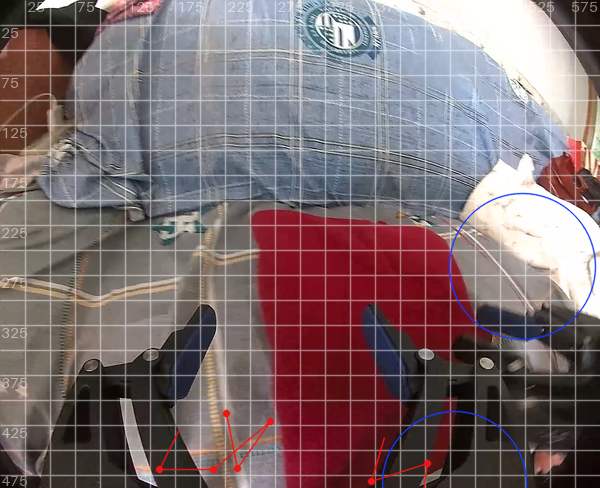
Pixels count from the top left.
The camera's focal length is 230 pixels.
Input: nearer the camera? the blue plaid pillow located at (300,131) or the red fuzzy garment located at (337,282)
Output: red fuzzy garment
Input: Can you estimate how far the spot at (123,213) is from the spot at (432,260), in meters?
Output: 0.413
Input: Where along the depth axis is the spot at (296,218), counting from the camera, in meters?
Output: 0.226
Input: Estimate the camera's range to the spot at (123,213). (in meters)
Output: 0.292
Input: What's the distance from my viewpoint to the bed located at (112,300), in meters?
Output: 0.211
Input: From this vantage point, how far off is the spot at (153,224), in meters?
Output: 0.322
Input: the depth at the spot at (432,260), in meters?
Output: 0.185
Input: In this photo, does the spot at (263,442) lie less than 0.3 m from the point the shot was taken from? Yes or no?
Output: yes
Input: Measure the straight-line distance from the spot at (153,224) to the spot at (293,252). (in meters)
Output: 0.255
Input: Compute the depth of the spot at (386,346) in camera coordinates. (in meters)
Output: 0.079
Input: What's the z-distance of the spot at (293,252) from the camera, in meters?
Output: 0.195
